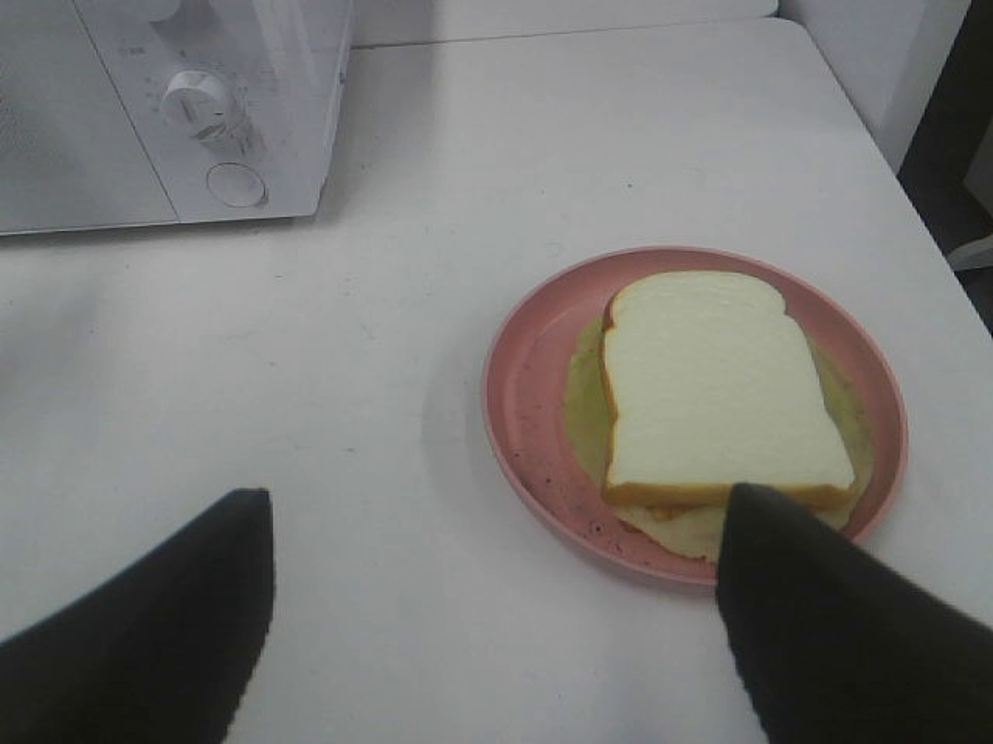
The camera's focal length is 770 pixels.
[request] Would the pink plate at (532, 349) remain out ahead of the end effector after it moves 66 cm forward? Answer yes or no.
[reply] no
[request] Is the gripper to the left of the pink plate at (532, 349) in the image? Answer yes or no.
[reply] yes
